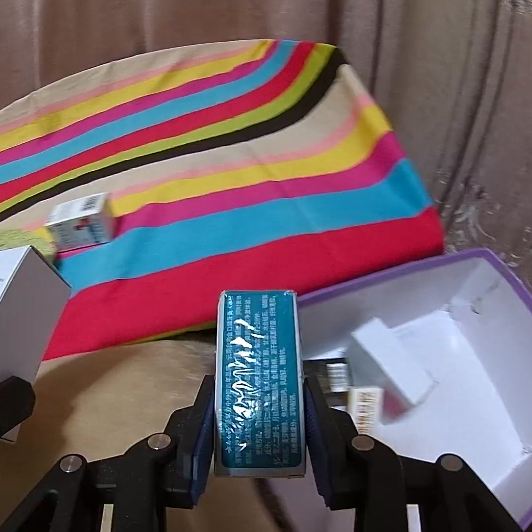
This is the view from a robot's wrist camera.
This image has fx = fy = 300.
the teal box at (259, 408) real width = 2.9 centimeters
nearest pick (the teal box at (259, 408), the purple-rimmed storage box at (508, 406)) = The teal box
